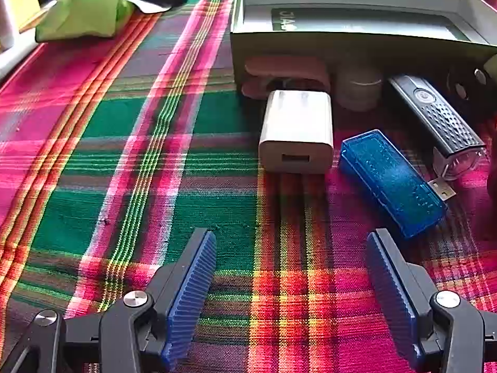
- If the black remote tows the white charger behind it, which way is the pair heading in the image, left or right?
- right
- Counting the black remote and the white charger, how many lie further right in the image than the white charger: one or none?
- one
